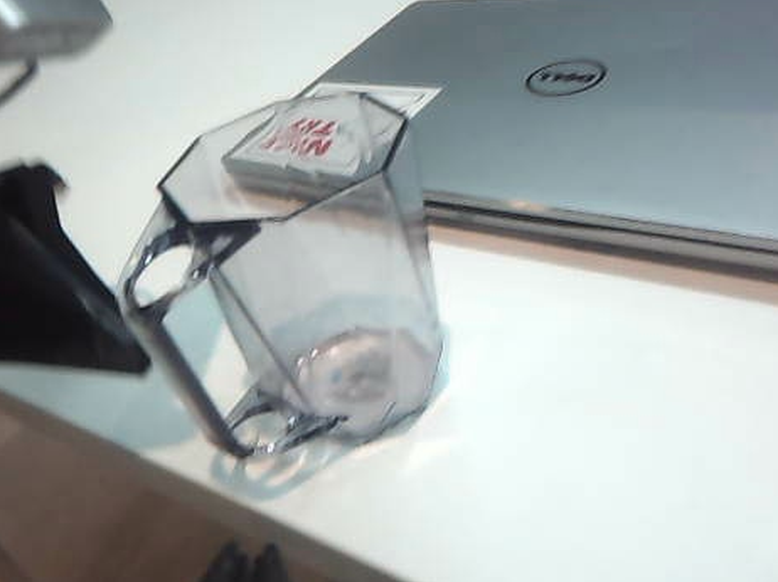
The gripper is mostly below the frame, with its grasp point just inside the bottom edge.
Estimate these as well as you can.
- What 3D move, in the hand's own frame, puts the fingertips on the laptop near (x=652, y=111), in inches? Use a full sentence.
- The gripper should go 6.0 inches to the right, 1.5 inches down and 11.1 inches forward.
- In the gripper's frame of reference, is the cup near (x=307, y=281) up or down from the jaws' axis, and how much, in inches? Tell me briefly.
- Shift 1.4 inches down.
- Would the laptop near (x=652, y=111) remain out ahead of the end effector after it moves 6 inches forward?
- Yep
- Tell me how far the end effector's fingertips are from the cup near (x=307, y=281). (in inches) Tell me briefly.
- 5.3 inches away.
